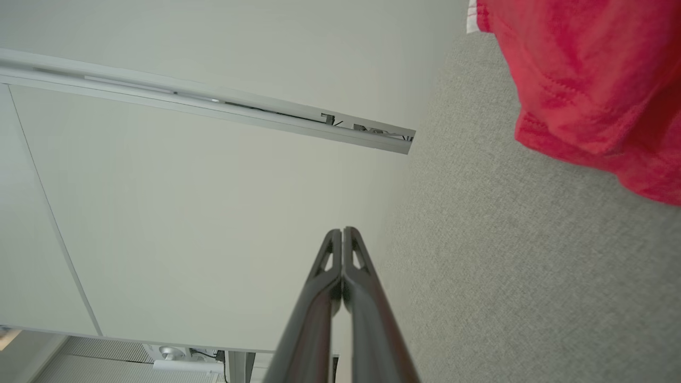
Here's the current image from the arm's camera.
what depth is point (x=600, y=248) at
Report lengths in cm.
About 11.8 centimeters

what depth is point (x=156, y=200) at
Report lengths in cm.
About 64.9 centimeters

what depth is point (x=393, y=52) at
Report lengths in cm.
About 57.6 centimeters

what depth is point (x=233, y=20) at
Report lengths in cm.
About 50.7 centimeters

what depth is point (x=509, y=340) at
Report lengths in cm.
About 16.0 centimeters

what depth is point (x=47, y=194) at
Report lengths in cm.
About 61.3 centimeters

